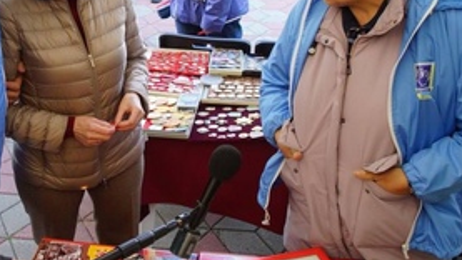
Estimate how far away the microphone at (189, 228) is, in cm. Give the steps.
Opposite edges: (233, 146), (177, 256)
Actual size across the view ≈ 26.5 cm
Apparent size = √((233 − 177)² + (256 − 146)²) = 123 px
Focal length ≈ 610 px
Depth = focal length × actual size / apparent size = 610 × 26.5 / 123 = 131.4 cm
